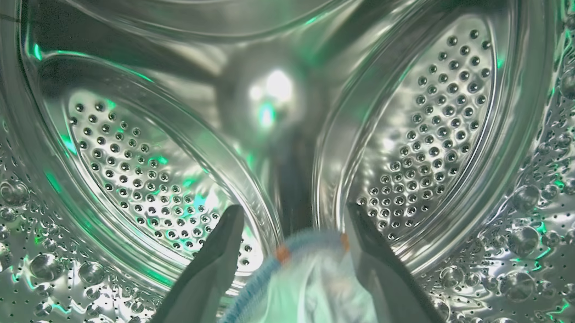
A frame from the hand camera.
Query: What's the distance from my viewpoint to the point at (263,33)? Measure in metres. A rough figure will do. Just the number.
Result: 0.23
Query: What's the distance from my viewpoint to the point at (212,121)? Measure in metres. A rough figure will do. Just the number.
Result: 0.27
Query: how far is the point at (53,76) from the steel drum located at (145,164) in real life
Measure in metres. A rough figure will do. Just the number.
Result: 0.11
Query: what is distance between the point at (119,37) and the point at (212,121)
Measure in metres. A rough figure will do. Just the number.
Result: 0.10
